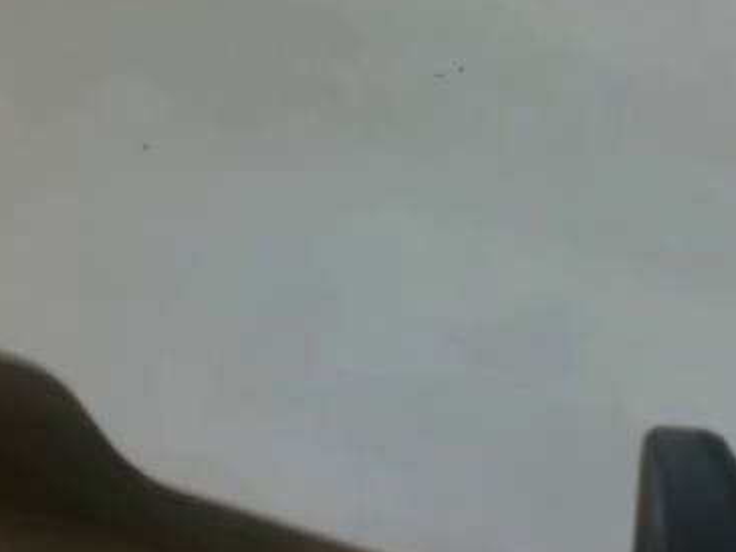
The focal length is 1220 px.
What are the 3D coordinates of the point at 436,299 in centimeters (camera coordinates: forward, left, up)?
(43.0, -2.4, -0.8)

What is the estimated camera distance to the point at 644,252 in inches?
17.14

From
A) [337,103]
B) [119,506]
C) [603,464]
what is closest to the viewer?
[603,464]

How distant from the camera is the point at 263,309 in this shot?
428mm

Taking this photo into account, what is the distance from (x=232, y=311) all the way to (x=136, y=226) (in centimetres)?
4.7

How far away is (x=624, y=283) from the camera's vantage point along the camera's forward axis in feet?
1.418

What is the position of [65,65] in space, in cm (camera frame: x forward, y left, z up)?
(45.4, 11.2, 7.8)

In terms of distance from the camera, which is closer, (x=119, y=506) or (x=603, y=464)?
(x=603, y=464)

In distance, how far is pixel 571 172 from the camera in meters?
0.444

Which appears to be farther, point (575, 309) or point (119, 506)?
point (119, 506)

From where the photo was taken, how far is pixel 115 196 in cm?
44.0

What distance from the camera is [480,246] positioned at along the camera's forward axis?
0.435 m

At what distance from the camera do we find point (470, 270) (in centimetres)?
43.3

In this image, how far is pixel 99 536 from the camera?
1.307 m

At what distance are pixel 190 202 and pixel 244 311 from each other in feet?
0.148

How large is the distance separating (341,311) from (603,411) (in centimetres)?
9.6

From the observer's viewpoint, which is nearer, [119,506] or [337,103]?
[337,103]

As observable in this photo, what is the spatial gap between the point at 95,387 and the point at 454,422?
0.122m

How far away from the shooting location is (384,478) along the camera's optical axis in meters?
0.413

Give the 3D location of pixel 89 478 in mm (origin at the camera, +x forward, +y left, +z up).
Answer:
(1325, 295, -214)

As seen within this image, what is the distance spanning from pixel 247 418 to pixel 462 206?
107 mm

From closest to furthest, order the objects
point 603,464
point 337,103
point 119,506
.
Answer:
point 603,464, point 337,103, point 119,506

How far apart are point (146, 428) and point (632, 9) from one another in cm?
23.7
